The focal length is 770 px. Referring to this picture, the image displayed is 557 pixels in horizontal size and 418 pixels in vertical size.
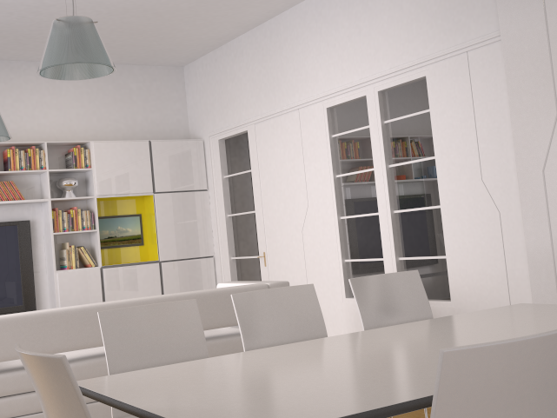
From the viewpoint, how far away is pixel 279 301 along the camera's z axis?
3.79 m

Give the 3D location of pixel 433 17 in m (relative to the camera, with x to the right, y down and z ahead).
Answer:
(1.24, -1.54, 6.26)

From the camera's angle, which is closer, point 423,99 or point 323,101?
point 423,99

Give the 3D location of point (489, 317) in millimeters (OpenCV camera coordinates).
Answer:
(959, 493, 3606)

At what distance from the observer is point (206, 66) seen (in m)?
9.48

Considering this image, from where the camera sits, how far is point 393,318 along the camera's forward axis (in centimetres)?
409

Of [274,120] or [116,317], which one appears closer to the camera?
[116,317]

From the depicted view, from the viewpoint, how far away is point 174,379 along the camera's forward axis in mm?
2650

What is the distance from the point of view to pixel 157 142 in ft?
30.5

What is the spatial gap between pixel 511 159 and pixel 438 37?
120 cm

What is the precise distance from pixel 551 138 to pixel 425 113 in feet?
4.62

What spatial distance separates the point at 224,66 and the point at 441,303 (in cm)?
415

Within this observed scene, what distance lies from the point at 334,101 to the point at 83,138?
3.40m

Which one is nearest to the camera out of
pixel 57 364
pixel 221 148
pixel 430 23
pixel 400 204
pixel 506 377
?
pixel 506 377

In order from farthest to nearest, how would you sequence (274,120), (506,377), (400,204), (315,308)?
(274,120)
(400,204)
(315,308)
(506,377)

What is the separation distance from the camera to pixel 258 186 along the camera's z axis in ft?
28.3

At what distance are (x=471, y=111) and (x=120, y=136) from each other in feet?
16.0

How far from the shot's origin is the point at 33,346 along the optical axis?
456cm

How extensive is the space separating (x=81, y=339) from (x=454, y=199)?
3.12 m

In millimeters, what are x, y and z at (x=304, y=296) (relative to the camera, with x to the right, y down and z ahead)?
(127, 433, 3849)

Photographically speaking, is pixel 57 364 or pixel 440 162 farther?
pixel 440 162

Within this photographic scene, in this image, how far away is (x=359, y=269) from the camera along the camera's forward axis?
288 inches

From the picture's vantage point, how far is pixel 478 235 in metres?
6.03
